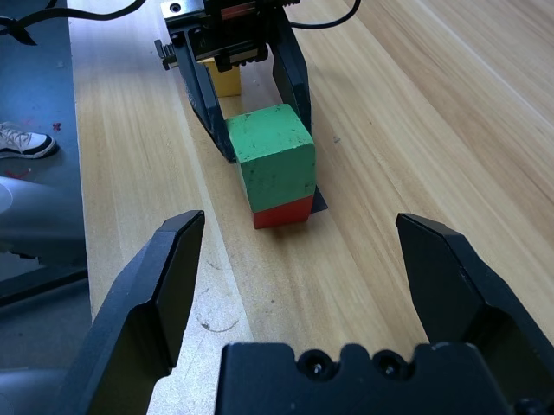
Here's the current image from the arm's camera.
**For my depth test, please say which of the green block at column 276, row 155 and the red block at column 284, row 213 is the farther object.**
The red block, I'd say.

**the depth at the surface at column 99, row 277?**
22 cm, roughly.

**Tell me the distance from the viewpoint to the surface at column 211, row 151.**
It's 28 cm away.

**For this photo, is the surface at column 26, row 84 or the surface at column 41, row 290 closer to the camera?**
the surface at column 41, row 290

